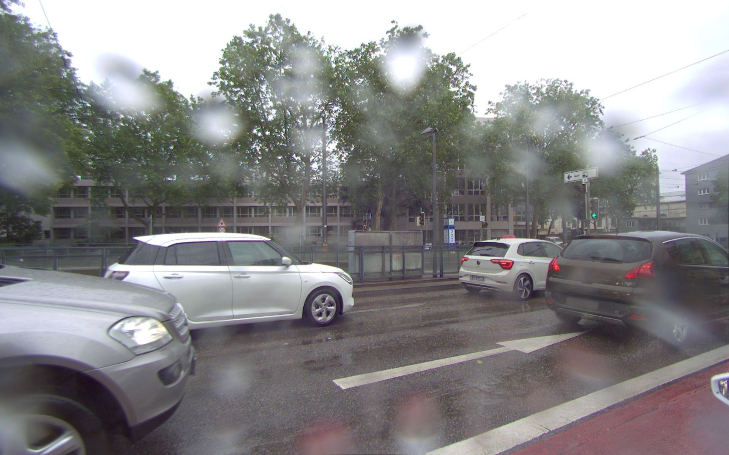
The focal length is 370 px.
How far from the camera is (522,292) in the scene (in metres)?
8.81

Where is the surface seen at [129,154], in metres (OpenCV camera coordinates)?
(-27.33, -8.31, 42.92)

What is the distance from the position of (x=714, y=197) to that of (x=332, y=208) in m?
62.3

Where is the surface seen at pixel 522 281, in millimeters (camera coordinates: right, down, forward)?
(3677, 1172, 8851)

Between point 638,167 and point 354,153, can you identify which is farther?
point 638,167

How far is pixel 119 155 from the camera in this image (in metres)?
45.0

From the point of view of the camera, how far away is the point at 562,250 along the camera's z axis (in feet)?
18.8

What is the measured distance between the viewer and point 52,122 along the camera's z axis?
1029 inches

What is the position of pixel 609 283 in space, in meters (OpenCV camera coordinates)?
(3.37, 0.71, 5.20)

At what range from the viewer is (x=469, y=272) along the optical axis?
922 cm

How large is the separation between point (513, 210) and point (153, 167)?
53.5m

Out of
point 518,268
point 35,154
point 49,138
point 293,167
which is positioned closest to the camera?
point 518,268

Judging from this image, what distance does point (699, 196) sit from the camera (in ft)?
242

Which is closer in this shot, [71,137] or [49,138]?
[49,138]

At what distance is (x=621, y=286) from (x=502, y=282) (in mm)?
3500

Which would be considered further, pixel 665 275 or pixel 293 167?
pixel 293 167

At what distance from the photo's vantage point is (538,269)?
5.94 m

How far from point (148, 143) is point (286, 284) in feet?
152

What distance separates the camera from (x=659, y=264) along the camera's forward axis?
504cm

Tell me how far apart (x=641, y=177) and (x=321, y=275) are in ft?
259

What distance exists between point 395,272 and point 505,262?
308cm

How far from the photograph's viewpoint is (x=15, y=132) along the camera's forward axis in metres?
24.7

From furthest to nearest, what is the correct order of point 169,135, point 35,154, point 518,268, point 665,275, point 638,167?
point 638,167, point 169,135, point 35,154, point 518,268, point 665,275
